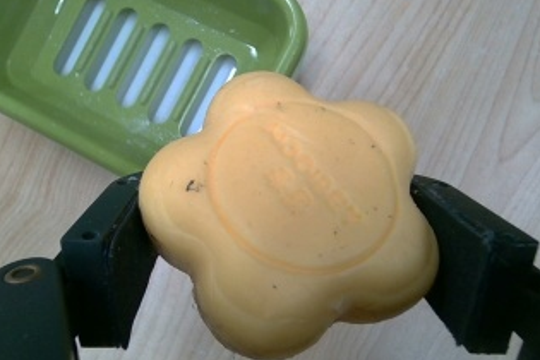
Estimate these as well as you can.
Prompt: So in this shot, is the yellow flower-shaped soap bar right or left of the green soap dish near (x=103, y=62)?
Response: right

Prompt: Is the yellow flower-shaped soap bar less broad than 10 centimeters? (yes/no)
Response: yes

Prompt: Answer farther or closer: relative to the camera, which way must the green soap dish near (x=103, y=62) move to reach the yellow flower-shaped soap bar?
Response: closer

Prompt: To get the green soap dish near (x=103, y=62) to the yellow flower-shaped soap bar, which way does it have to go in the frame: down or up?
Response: down

